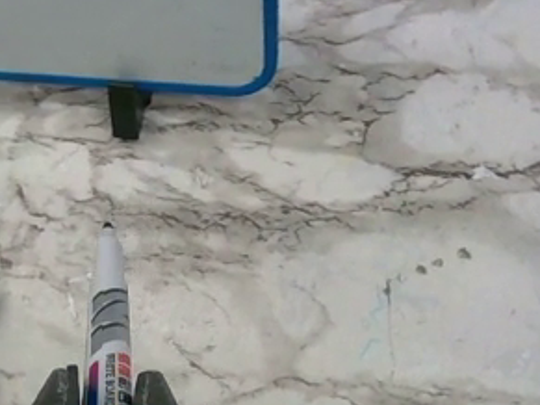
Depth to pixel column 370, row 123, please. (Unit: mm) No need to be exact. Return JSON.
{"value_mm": 351}
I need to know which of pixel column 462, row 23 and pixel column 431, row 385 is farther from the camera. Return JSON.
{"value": "pixel column 462, row 23"}
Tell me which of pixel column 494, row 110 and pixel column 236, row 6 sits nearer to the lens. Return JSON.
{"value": "pixel column 236, row 6"}
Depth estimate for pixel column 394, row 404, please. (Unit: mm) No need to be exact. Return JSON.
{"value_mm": 308}
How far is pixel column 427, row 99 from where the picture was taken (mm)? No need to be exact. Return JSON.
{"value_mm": 354}
